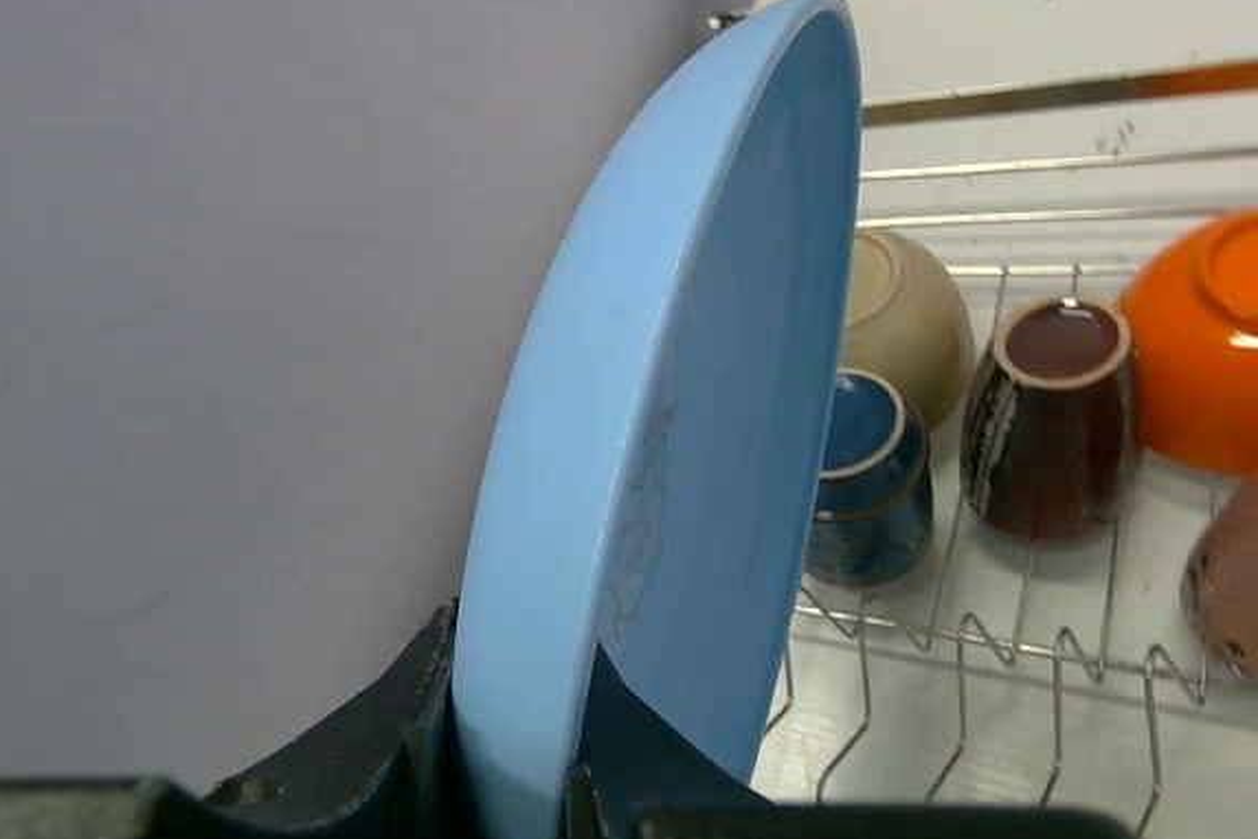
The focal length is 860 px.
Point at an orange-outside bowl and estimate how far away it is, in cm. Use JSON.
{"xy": [1193, 301], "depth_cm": 32.0}
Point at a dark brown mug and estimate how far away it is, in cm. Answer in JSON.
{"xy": [1050, 453], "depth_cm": 31.1}
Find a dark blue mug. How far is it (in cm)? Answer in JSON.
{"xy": [874, 508], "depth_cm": 32.5}
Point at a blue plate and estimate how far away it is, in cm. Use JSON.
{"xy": [710, 475], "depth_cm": 21.6}
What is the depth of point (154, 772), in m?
0.35
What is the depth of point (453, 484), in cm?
48.2
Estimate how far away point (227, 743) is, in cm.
37.8
